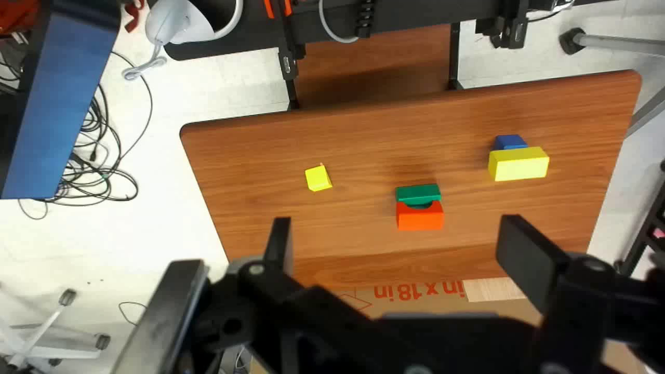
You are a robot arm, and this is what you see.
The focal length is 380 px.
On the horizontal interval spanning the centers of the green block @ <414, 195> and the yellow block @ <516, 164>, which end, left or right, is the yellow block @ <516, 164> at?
right
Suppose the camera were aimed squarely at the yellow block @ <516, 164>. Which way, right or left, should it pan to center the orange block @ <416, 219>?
left
